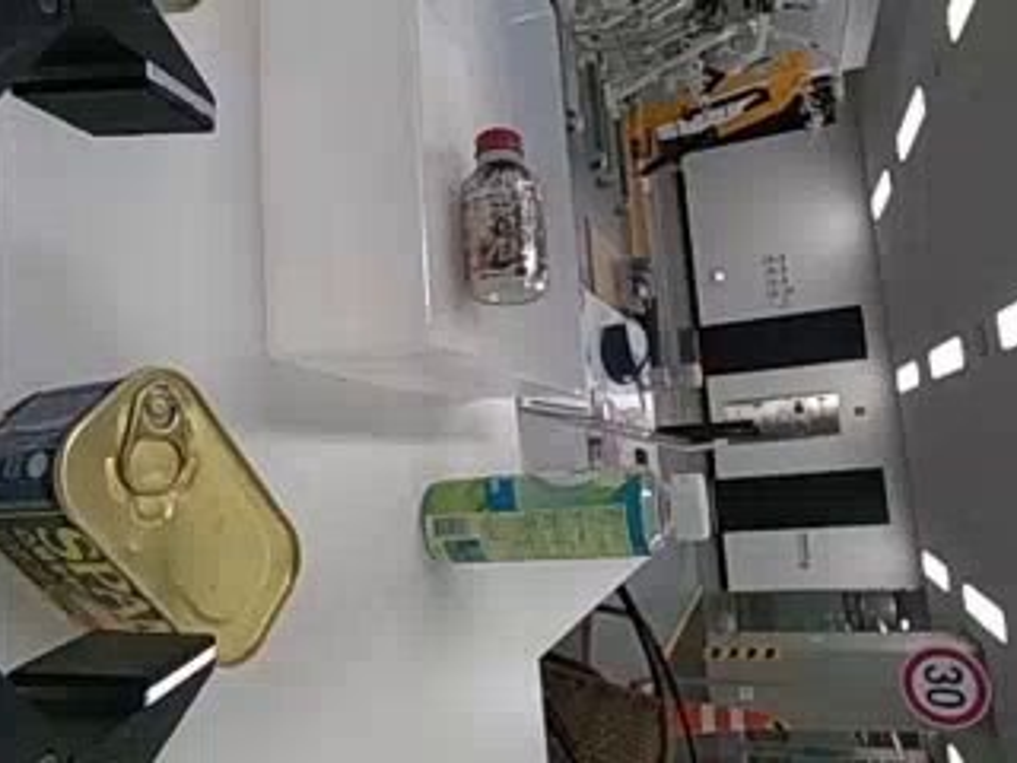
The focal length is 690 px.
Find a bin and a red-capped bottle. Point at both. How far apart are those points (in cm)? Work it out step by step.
Bin: at (341, 192), depth ≈ 33.3 cm
Red-capped bottle: at (503, 224), depth ≈ 50.9 cm
Difference in the image plane ≈ 7.2 cm
Depth difference = 50.9 - 33.3 = 17.6 cm
Straight-line distance = √(difference in the image plane² + depth difference²) = √(7.2² + 17.6²) = 19.0 cm
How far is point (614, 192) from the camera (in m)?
5.243
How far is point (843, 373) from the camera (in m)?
7.558
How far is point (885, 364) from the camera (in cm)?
743.9
